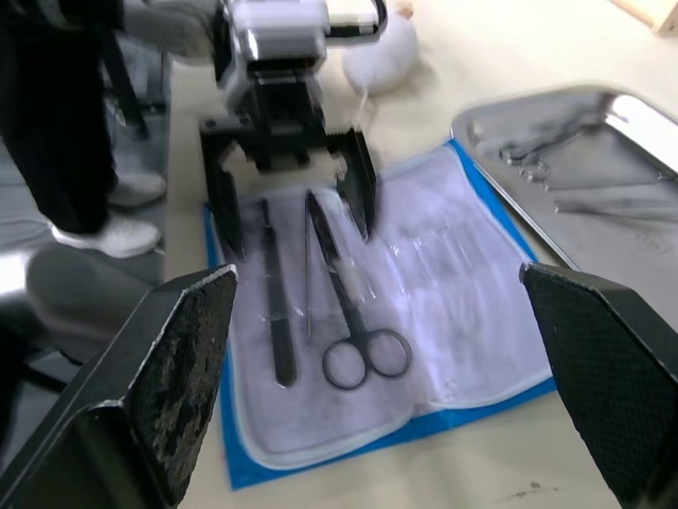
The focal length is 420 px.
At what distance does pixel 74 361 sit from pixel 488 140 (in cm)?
38.8

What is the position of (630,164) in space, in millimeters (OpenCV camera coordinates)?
(231, -68, 324)

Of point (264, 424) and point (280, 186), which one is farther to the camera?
point (280, 186)

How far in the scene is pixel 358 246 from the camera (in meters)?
0.25

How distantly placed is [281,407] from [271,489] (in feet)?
0.11

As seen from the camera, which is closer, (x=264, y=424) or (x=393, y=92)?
(x=264, y=424)

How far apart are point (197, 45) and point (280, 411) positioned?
0.24 meters

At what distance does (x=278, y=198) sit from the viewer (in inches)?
10.60

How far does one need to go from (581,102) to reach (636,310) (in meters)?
0.34

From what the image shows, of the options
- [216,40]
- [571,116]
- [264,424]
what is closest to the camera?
[264,424]

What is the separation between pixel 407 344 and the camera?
21.3cm

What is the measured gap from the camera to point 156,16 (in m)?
0.27

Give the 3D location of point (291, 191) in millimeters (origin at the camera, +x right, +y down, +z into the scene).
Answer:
(-31, -39, 274)

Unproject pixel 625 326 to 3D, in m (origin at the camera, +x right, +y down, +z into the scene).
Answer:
(0.046, 0.012, 0.065)

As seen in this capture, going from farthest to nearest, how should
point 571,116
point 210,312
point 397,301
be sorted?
point 571,116 > point 397,301 > point 210,312

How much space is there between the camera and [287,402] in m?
0.19

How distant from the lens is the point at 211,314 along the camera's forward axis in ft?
0.27

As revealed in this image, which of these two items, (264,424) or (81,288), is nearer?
(264,424)

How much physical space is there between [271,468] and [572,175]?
0.945ft

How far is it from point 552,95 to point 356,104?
0.16 m

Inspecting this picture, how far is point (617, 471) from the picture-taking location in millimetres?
68

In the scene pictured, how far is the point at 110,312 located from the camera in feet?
1.19

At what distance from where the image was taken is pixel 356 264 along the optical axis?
0.24 meters
